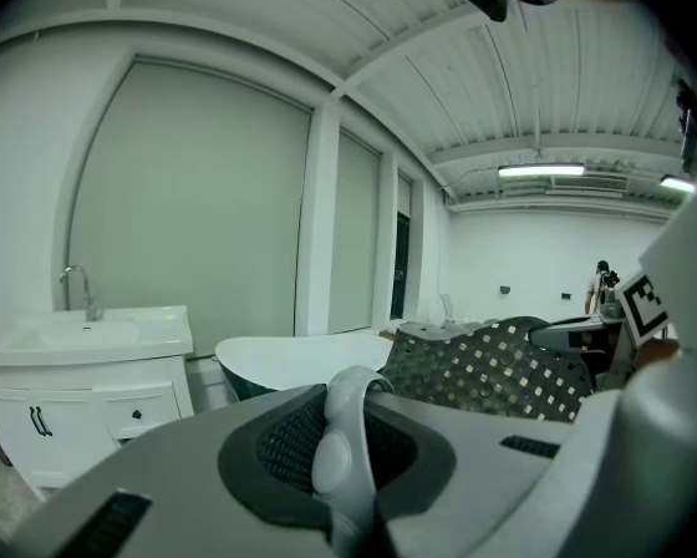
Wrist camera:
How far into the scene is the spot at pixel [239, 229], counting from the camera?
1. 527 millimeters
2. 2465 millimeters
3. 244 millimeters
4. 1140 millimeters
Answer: 4
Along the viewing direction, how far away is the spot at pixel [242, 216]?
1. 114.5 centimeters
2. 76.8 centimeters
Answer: 1
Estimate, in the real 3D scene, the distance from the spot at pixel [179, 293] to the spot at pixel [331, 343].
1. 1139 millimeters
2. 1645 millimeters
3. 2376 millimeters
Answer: 1
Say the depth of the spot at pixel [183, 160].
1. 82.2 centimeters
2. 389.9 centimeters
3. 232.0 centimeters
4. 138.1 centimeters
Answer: 1
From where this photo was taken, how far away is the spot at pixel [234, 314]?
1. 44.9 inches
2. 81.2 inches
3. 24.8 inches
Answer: 1
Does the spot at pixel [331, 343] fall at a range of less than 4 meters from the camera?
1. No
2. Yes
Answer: 2
